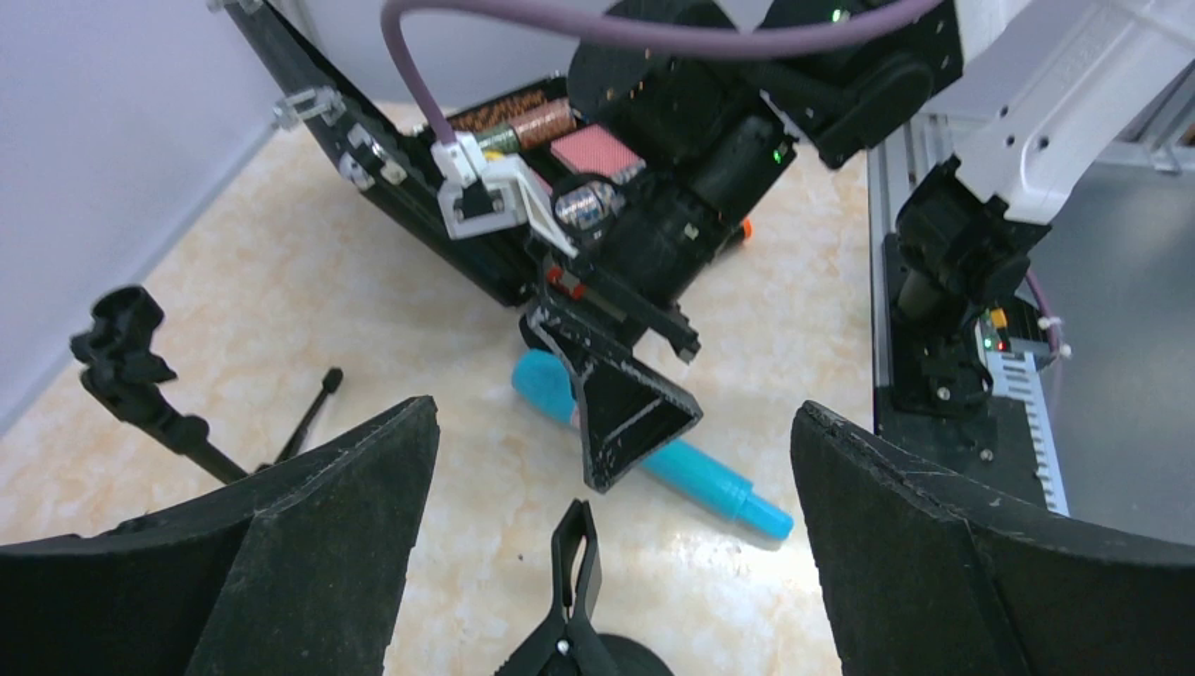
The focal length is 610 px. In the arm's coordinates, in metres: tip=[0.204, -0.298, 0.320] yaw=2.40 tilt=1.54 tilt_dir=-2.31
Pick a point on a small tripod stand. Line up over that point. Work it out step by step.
Small tripod stand: pixel (126, 372)
Spot straight below the gripper: (645, 662)
Error right in the picture ≈ -0.255 m
Error up in the picture ≈ 0.098 m
Picture right, in the arm's axes = (cos(yaw), sin(yaw)) = (cos(2.40), sin(2.40)) = (-0.737, 0.675)
Picture up, in the arm's axes = (-sin(yaw), cos(yaw)) = (-0.675, -0.737)
Move = error right * picture right + error up * picture up = -0.255 * (-0.737, 0.675) + 0.098 * (-0.675, -0.737) = (0.122, -0.244) m
Goal = tip + move = (0.204, -0.298) + (0.122, -0.244) = (0.326, -0.542) m
Distance to move = sqrt(0.122^2 + (-0.244)^2) = 0.273 m
Lined up before moving (within 0.02 m)? 0.273 >= 0.02, so no
